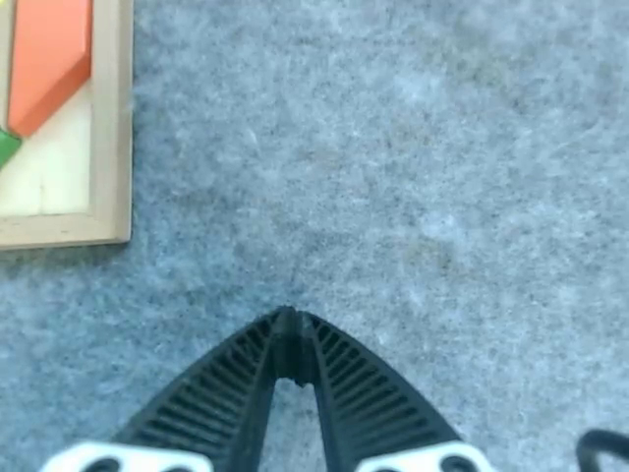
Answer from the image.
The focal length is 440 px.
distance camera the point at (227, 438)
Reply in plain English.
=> The depth is 82 mm.
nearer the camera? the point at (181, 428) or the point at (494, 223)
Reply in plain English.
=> The point at (181, 428) is in front.
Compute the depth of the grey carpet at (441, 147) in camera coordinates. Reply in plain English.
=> That's 136 mm.
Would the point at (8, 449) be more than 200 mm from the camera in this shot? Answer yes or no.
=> no
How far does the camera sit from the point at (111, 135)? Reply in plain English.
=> Roughly 140 mm.
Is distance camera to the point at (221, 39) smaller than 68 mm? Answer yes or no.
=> no
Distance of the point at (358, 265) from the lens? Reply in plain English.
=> The point at (358, 265) sits about 133 mm away.
